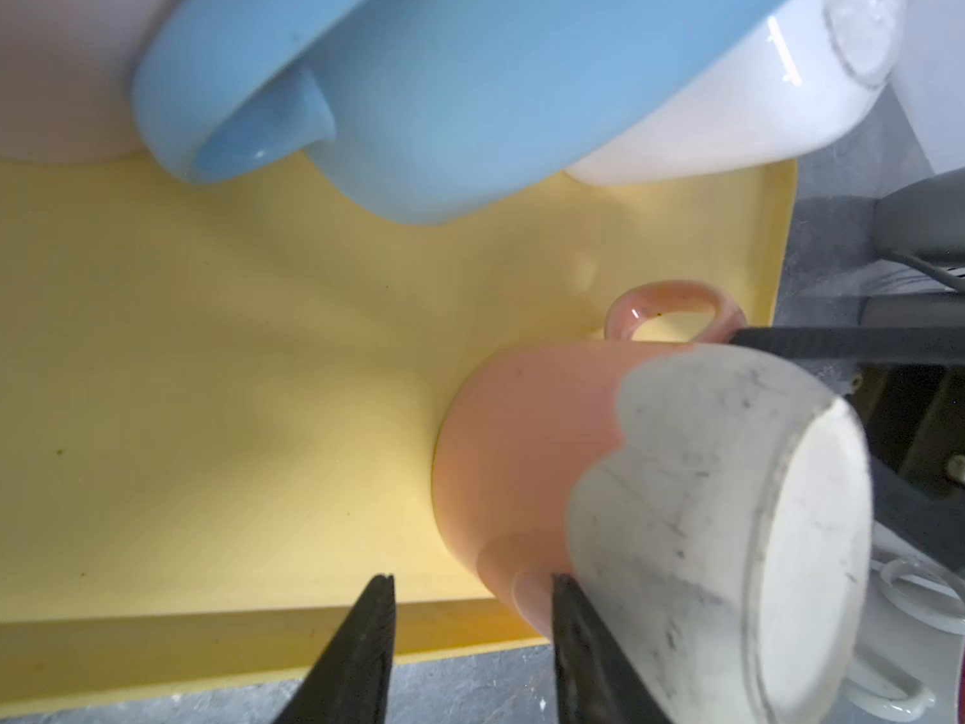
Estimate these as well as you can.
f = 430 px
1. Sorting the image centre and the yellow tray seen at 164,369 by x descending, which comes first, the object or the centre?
The centre.
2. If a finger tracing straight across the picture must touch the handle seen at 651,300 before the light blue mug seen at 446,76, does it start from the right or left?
Right.
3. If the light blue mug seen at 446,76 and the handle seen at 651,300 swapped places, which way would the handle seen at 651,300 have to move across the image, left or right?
Left.
